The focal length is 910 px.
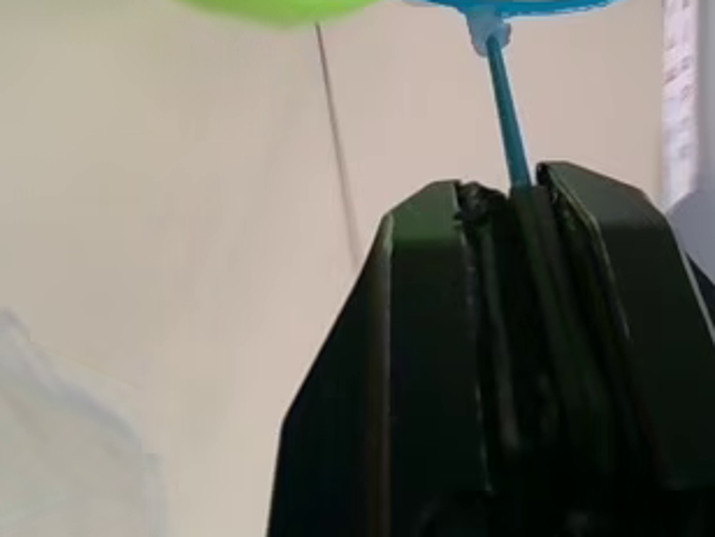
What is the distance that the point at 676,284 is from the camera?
0.067 metres

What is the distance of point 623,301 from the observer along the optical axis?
0.212 ft

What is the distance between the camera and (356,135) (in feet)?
1.132

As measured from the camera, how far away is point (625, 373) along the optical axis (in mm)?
60

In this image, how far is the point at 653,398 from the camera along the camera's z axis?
0.059 meters

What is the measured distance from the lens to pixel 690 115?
569mm

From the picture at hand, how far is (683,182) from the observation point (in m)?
0.594

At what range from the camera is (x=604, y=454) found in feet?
0.199

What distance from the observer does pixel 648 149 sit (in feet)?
1.775
